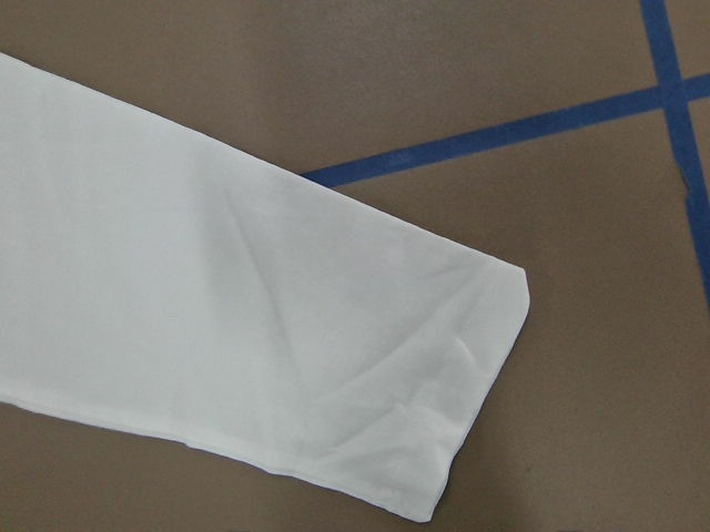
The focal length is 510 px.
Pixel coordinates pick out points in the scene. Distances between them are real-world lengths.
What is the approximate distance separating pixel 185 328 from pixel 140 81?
12.7 centimetres

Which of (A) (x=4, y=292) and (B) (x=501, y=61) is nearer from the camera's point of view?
(B) (x=501, y=61)

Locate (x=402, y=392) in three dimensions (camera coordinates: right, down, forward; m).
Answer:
(0.021, 0.060, 0.239)

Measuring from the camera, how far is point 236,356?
0.823 ft

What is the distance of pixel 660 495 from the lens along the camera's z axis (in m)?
0.225

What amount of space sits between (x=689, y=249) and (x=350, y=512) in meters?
0.195

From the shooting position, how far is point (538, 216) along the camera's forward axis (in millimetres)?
231

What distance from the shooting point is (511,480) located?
0.767 feet

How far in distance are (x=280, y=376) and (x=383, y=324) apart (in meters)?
0.056

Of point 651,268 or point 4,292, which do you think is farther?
point 4,292

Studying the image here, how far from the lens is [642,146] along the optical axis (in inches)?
8.86

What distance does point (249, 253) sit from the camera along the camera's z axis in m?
0.249

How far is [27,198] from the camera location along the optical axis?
26.7 centimetres

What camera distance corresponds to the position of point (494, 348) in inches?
9.18

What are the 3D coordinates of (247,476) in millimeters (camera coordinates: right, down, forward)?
(-53, 104, 252)

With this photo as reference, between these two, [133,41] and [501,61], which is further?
[133,41]

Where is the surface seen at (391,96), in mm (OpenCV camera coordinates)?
(16, -79, 240)

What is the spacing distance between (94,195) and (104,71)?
0.209 feet

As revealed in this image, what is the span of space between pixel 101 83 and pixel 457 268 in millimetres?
202

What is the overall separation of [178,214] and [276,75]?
0.083 m

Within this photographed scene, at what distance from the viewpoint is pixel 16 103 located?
268 millimetres
